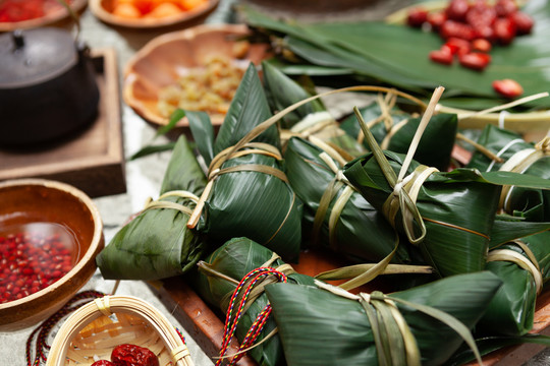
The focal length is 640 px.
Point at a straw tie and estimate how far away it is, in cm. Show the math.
Location: (400, 178)
Edge pixels: (408, 239), (439, 86)
Span in pixels = sqrt((439 - 408)^2 + (239 - 86)^2) = 156 px
True span ≈ 8.0 cm
Distance = focal length * true span / span in pixels = 640 * 8.0 / 156 = 32.8 cm
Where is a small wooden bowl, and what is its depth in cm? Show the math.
Location: (178, 62)
Edge pixels: (122, 96), (246, 27)
Span in pixels = sqrt((246 - 122)^2 + (96 - 27)^2) = 142 px
True span ≈ 12.9 cm
Distance = focal length * true span / span in pixels = 640 * 12.9 / 142 = 58.1 cm
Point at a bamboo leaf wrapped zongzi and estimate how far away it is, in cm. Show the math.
Location: (246, 178)
Edge pixels: (249, 66), (261, 243)
Span in pixels = sqrt((261 - 249)^2 + (243 - 66)^2) = 177 px
True span ≈ 10.2 cm
Distance = focal length * true span / span in pixels = 640 * 10.2 / 177 = 36.9 cm
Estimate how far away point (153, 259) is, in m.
0.359
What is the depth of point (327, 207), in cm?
37.3
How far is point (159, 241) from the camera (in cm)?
36.0
